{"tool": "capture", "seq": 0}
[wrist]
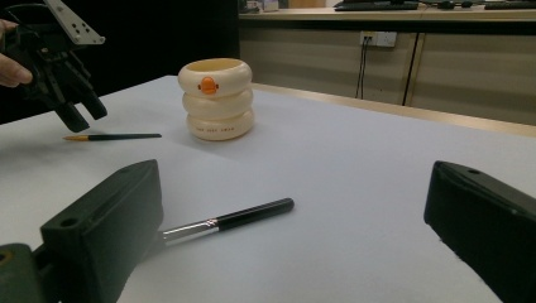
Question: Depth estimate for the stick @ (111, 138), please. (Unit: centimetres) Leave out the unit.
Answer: 41.9

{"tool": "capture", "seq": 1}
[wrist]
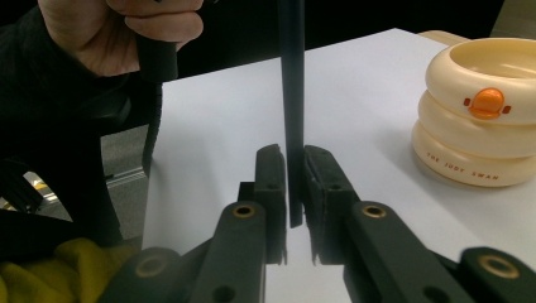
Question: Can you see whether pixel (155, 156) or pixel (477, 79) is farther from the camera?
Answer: pixel (155, 156)

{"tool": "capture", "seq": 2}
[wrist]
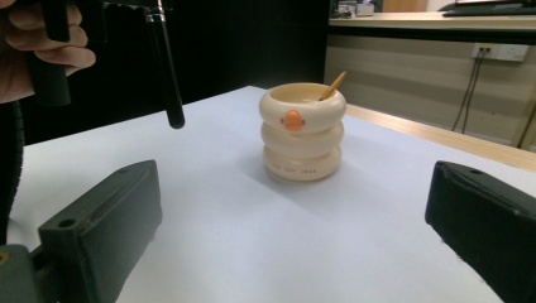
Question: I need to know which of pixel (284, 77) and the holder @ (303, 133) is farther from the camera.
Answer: pixel (284, 77)

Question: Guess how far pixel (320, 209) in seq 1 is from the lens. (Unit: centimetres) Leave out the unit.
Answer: 7.8

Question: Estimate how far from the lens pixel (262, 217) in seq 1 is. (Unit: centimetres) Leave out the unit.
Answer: 6.8

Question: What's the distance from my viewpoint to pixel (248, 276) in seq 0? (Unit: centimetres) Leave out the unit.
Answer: 20.3

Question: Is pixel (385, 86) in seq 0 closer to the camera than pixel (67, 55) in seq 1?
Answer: no

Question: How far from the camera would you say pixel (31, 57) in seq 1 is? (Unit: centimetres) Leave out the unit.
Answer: 21.1

